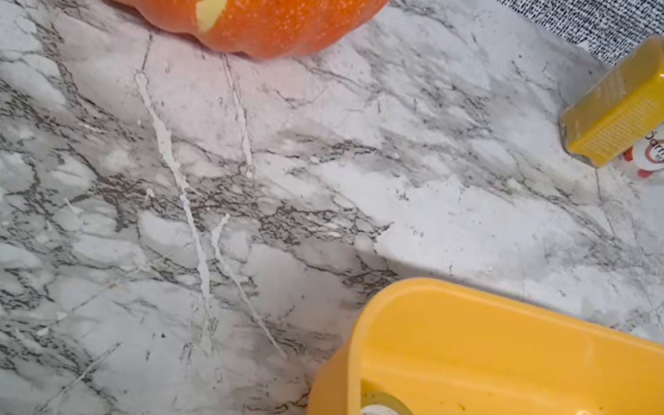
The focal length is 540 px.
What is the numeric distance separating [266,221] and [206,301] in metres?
0.06

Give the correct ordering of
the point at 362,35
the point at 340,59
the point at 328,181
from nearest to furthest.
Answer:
the point at 328,181 < the point at 340,59 < the point at 362,35

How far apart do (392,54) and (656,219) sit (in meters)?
0.26

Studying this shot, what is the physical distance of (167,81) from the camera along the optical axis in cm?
30.0

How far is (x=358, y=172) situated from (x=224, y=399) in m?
0.16

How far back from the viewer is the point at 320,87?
35.8 cm

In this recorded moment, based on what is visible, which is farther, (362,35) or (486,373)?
(362,35)

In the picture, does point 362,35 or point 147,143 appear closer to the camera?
point 147,143

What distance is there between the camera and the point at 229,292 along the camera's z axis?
0.25 metres

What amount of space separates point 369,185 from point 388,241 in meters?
0.04

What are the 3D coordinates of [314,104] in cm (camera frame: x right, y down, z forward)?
(-1.3, -5.6, 34.8)

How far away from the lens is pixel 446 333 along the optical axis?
0.26 m

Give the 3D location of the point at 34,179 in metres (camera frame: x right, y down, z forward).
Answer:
(-0.134, -0.012, 0.232)

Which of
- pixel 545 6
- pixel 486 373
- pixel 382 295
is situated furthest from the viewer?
pixel 545 6

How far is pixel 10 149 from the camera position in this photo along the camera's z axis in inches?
9.20

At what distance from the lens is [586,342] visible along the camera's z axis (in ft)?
0.90

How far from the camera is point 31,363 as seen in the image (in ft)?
0.63

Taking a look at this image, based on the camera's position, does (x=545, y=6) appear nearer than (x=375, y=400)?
No

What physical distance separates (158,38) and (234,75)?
46mm

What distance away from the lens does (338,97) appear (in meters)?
0.36

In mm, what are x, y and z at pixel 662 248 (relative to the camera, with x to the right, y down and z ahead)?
(258, 35, 464)

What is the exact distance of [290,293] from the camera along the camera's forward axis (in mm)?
269

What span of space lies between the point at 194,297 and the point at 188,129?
3.59 inches
